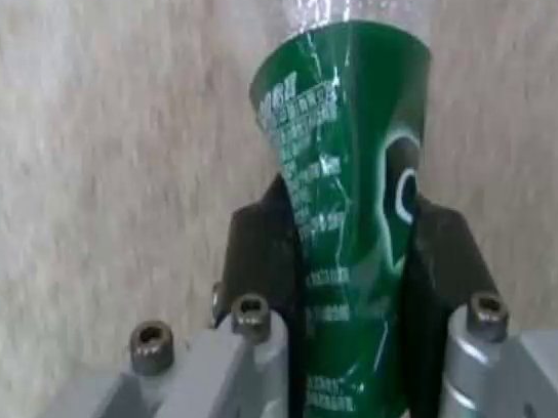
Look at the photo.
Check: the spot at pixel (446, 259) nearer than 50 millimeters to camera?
no
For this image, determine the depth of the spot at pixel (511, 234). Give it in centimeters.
The camera is 16.9 centimeters from the spot at pixel (511, 234).
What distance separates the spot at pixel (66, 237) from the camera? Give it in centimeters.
Close to 19.0 centimeters.
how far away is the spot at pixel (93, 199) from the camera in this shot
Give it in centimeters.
I'd estimate 19.0 centimeters.
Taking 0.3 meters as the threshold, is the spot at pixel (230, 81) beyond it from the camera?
no
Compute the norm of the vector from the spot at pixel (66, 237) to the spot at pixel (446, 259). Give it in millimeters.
~145 millimeters
